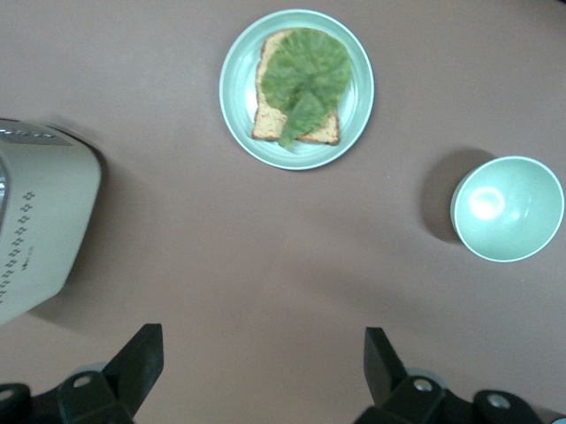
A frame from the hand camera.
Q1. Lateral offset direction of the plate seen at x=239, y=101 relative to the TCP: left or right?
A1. It's left for the plate seen at x=239, y=101.

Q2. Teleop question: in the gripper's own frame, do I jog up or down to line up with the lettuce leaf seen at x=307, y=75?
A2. Shift up.

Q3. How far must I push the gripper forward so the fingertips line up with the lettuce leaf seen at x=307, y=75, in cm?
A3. I'd say 29 cm.

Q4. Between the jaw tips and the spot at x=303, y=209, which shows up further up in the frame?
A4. The spot at x=303, y=209 is further up in the frame.

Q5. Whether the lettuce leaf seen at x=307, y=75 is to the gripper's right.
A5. Yes.

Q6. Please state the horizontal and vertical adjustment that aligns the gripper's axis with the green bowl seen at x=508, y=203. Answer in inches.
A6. Go 12 in right and 2 in up.

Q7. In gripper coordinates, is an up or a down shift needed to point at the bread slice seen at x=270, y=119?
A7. The gripper should go up.

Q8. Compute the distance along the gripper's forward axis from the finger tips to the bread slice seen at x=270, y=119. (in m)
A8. Around 0.30 m to go.

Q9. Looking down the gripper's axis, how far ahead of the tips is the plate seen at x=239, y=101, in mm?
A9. Around 315 mm forward.

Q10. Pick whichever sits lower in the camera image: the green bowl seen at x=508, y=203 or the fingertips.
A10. In the camera image, the fingertips appear lower than the green bowl seen at x=508, y=203.

